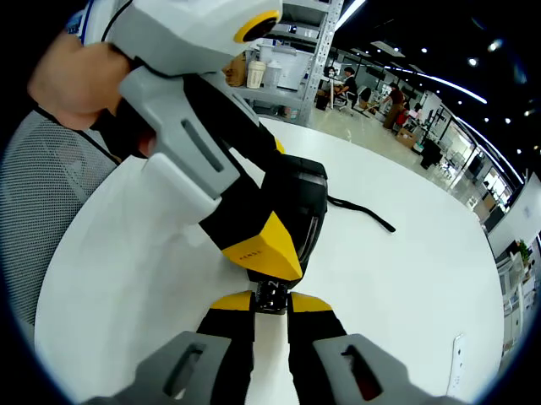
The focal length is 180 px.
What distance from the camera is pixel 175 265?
135 millimetres

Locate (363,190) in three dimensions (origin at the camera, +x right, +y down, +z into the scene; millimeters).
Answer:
(143, -29, 261)

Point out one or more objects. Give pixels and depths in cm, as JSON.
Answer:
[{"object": "case", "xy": [296, 207], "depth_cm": 9.9}, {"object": "blade", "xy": [271, 294], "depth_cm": 11.2}]

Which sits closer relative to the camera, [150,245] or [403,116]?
[150,245]

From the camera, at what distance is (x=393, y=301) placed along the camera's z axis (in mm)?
143

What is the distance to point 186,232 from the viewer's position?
0.159m

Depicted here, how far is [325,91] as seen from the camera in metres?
3.095

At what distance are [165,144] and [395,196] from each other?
13.60 inches

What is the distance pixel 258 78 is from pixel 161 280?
958 millimetres

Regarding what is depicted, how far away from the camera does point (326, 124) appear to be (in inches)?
101.86

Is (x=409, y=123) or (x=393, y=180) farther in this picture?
(x=409, y=123)

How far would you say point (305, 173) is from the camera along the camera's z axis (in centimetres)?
10.6

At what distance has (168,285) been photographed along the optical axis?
122mm

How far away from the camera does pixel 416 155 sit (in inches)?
122.13

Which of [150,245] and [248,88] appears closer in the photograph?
[150,245]

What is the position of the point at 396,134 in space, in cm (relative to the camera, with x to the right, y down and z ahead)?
(314.2, -189.1, 352.7)

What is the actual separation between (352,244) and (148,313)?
8.45 inches

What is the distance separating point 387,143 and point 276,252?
380.3cm
